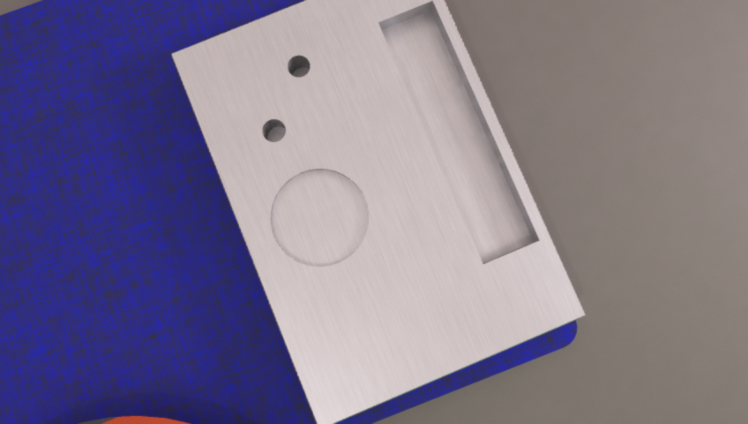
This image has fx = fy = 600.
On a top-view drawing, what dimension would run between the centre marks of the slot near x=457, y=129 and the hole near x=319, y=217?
about 7.9 cm
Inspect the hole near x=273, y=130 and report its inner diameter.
about 1.1 cm
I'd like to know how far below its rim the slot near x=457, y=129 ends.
about 1.1 cm
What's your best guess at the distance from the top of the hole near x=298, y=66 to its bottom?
about 1.8 cm
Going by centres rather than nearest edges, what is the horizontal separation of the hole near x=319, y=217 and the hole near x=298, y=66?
about 7.6 cm
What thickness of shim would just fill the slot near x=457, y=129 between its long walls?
about 2.9 cm
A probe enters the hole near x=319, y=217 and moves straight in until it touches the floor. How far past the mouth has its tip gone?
about 0.3 cm
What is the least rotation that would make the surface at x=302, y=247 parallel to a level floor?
about 0°
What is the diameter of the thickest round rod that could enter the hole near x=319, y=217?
about 4.7 cm
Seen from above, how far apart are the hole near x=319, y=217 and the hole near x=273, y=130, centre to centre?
about 4.8 cm
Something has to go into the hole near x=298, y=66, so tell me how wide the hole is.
about 1.1 cm
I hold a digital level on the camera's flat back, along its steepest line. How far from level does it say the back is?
about 6°
